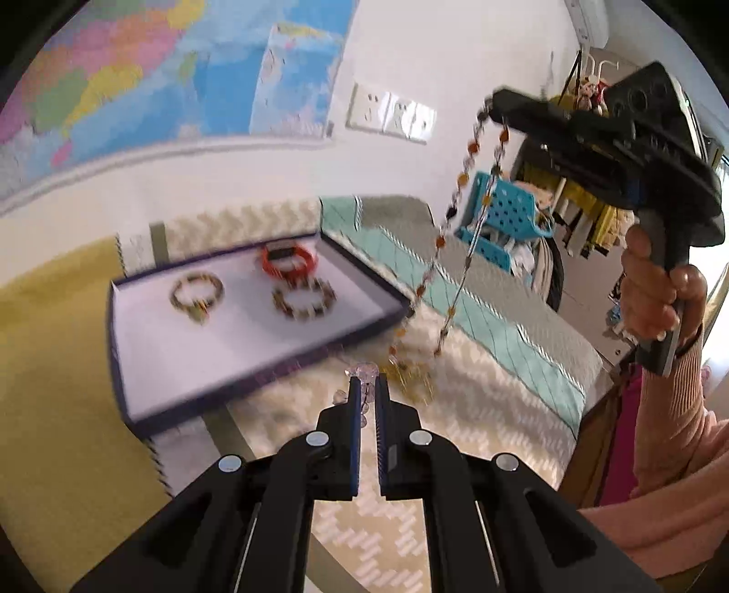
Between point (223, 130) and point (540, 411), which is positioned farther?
point (223, 130)

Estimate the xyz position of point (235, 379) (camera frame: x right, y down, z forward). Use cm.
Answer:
(-9.3, 4.6, 18.1)

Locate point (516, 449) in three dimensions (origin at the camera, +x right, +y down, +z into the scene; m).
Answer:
(0.145, 0.128, 0.216)

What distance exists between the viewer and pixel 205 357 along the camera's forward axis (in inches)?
8.57

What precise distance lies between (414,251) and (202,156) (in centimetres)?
38.1

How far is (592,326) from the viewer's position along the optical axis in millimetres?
1638

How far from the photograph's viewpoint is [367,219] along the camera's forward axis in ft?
1.83

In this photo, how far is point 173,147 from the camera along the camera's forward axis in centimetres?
25.1

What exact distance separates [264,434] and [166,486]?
0.292 feet

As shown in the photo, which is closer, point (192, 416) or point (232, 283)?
point (192, 416)

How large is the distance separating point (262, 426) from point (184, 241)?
0.29 metres

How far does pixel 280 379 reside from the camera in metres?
0.22

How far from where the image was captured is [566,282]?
1735mm

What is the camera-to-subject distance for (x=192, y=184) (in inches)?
12.03

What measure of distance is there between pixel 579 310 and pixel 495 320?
6.447 ft

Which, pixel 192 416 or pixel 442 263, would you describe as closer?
pixel 192 416

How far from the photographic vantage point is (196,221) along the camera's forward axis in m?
0.33
